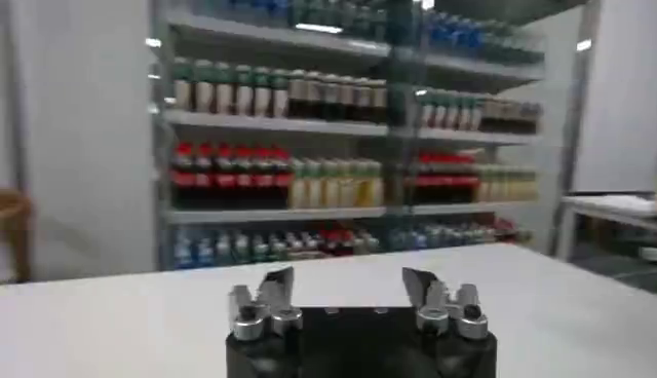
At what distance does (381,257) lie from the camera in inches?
27.03

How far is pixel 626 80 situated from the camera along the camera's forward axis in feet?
8.67

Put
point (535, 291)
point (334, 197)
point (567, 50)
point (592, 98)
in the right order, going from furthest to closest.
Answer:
point (592, 98)
point (567, 50)
point (334, 197)
point (535, 291)

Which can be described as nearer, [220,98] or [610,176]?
[220,98]

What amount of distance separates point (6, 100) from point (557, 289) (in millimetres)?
2089

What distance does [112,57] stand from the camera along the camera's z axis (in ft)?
5.16

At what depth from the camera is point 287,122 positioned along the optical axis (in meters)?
1.32

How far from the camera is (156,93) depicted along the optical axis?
3.474 feet

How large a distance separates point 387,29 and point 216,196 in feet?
3.33

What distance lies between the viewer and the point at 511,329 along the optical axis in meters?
0.44

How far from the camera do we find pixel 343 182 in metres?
1.46

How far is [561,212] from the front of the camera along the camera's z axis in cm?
197.8

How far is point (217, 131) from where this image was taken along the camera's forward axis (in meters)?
1.55

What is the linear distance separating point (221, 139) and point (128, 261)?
0.82m

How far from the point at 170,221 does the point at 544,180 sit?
2362mm

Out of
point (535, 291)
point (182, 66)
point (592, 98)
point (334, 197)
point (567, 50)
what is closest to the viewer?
point (535, 291)

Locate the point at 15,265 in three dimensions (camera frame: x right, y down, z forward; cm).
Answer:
(-108.9, 25.1, 116.9)

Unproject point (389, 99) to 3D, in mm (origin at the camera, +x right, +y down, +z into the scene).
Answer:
(265, -414, 1492)

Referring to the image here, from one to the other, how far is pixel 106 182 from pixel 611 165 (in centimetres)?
355.7

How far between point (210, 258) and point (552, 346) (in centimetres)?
115.6

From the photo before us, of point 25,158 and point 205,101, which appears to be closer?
point 205,101

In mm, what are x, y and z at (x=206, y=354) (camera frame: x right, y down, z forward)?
(-132, 174, 362)
